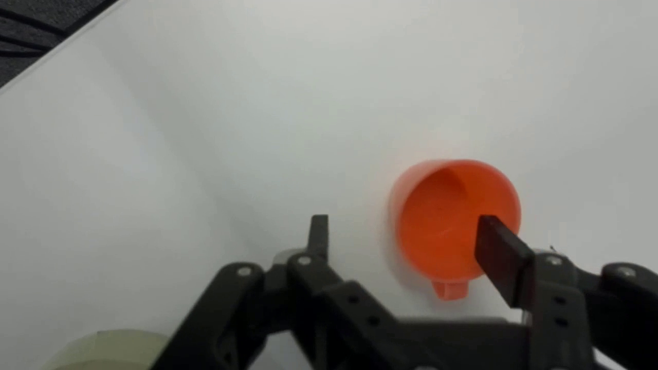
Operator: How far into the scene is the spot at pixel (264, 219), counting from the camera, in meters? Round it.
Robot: Roughly 0.21 m from the viewpoint.
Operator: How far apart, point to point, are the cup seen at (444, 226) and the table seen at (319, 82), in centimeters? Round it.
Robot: Around 11 cm, point to point.
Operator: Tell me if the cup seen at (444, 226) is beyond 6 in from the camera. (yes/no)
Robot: yes
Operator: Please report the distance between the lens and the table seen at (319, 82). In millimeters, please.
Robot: 192 mm.
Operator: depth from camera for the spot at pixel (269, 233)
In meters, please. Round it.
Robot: Roughly 0.21 m from the viewpoint.
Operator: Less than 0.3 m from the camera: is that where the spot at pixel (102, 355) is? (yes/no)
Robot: yes
